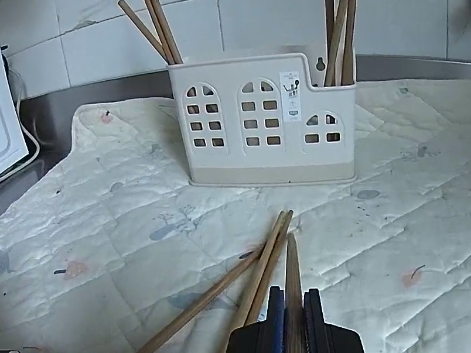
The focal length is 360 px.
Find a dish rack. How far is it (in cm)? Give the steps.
Location: (259, 117)
Edges: (179, 121), (354, 113)
Apparent size = √((354 − 179)² + (121 − 113)²) = 175 px
Physical size ≈ 18.7 cm
Depth = focal length × physical size ÷ apparent size = 360 × 18.7 ÷ 175 = 38.5 cm
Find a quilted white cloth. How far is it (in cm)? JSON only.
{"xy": [470, 263], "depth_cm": 26.0}
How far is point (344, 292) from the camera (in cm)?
25.2
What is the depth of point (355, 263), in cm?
27.8
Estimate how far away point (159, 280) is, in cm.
27.6
